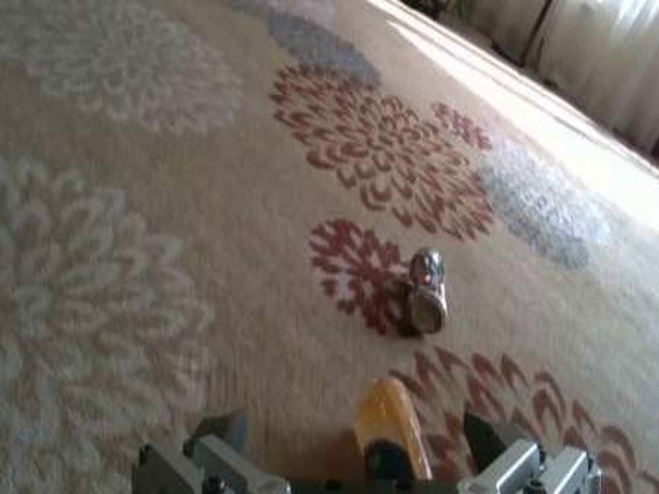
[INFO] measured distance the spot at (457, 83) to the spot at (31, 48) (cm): 143
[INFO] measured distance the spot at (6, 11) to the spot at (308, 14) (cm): 94
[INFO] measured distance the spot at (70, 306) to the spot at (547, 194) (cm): 125
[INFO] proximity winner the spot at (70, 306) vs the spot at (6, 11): spot at (70, 306)
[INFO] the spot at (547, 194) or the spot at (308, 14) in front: spot at (547, 194)
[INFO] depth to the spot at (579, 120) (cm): 236
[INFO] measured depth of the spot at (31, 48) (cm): 77
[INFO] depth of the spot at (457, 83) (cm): 181
